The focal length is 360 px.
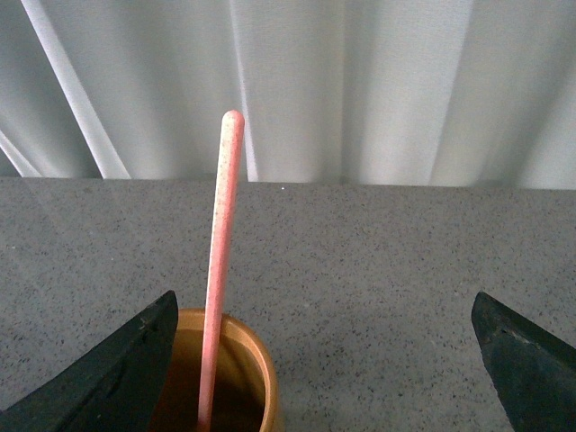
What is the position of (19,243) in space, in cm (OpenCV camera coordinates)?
(-30.0, 2.5, 39.5)

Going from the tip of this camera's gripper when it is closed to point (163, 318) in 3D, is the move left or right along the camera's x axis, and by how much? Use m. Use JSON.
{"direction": "left", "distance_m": 0.039}

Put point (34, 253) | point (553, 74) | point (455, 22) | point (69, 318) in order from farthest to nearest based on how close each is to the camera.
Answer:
point (34, 253)
point (553, 74)
point (69, 318)
point (455, 22)

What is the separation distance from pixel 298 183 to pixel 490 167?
0.230m

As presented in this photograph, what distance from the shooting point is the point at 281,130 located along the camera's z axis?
398 mm

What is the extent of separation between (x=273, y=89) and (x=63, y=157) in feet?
1.012

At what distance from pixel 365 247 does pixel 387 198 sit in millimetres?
83

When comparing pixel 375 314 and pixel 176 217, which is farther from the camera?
pixel 176 217

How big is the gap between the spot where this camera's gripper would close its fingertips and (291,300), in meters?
0.224

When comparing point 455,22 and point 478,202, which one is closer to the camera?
point 455,22

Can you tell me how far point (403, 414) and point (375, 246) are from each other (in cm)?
15.9

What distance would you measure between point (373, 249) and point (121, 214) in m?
0.290

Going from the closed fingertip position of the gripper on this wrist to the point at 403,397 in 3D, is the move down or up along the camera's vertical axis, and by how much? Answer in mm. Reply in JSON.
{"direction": "down", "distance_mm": 103}

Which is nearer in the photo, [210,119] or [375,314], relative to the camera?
[375,314]

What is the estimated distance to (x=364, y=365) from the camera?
10.69 inches

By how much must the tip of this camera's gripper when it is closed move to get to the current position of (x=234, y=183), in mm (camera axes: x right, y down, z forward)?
(-29, -37, 39)

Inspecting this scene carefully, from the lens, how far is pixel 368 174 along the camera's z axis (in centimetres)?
44.1

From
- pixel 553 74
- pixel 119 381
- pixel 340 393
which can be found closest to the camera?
pixel 119 381

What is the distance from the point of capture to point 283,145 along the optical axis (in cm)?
41.2

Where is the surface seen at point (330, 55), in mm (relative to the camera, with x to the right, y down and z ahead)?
(42, -163, 351)

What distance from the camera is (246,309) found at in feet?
1.032

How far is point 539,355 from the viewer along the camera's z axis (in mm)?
75

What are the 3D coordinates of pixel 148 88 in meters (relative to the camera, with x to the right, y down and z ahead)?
(-0.155, -0.146, 0.395)

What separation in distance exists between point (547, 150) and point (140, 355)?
0.467 metres

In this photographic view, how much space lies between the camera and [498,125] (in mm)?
380

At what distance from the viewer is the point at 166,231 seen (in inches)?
15.55

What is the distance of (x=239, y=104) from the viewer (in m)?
0.385
